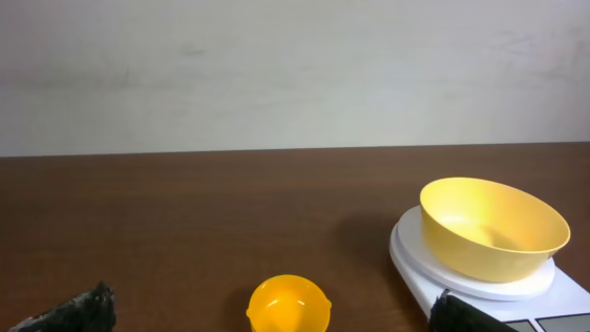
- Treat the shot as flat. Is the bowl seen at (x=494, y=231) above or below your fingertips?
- The bowl seen at (x=494, y=231) appears above the fingertips in the shot.
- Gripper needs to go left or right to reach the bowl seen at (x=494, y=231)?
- Right!
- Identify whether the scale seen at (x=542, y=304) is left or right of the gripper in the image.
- The answer is right.
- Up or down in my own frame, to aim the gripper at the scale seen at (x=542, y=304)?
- Shift down.
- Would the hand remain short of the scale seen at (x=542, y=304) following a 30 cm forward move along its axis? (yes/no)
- no
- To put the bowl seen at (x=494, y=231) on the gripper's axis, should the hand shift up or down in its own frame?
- It's down in the gripper's frame.
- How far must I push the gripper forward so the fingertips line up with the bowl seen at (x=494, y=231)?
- Roughly 22 cm ahead of the tips.
